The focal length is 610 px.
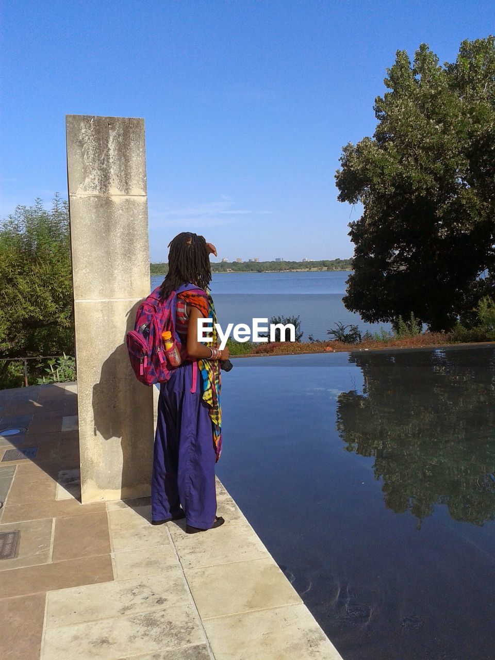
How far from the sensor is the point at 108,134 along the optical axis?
4027mm

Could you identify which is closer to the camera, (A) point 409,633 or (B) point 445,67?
(A) point 409,633

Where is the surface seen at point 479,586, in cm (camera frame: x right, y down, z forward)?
(116, 128, 304)

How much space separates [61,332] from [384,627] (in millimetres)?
13289

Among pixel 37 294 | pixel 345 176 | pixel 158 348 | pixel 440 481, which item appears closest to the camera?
pixel 158 348

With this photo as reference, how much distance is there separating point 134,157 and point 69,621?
9.27ft

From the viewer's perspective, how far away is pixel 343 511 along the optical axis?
405 centimetres

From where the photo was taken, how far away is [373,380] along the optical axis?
8.51m

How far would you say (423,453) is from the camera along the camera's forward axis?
520cm

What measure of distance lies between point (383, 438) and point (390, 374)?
10.8 feet

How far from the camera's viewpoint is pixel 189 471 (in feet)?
12.5

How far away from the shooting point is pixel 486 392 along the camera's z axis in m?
7.40

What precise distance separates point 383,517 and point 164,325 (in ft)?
6.14

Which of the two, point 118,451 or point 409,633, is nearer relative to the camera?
point 409,633

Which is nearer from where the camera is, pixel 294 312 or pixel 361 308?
pixel 361 308

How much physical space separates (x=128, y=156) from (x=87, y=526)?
244cm

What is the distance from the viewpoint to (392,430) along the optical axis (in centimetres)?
593

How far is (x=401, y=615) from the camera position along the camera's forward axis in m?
2.80

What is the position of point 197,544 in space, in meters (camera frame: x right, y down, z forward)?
(-0.30, 1.27, 3.60)

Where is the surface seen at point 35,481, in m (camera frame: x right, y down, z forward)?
(-1.69, 1.20, 4.83)

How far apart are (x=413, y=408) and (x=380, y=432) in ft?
3.37

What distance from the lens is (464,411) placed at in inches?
257

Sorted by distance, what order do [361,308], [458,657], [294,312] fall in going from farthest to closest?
[294,312] > [361,308] > [458,657]
